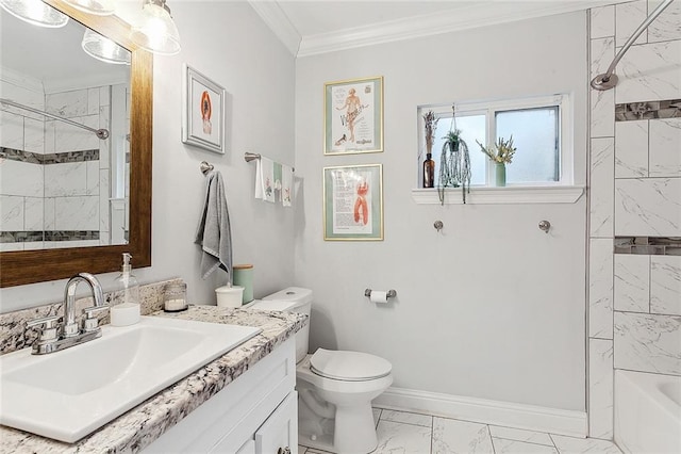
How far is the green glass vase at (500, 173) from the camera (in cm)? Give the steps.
Endpoints: (500, 162), (500, 186)
True size: about 14.4 cm
Size in pixels = 186 - 162 = 24 px
Focal length: about 350 px
Distance from the camera = focal length * true size / size in pixels = 350 * 14.4 / 24 = 210.0 cm
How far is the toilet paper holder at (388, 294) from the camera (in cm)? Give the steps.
Endpoints: (364, 292), (397, 294)
True size: about 20.7 cm
Size in pixels = sqrt((397 - 364)^2 + (294 - 292)^2) = 33 px
Distance from the camera = focal length * true size / size in pixels = 350 * 20.7 / 33 = 219.5 cm
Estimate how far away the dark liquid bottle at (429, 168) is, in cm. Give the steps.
Endpoints: (429, 153), (428, 188)
True size: about 21.6 cm
Size in pixels = sqrt((429 - 428)^2 + (188 - 153)^2) = 35 px
Distance from the camera = focal length * true size / size in pixels = 350 * 21.6 / 35 = 216.0 cm
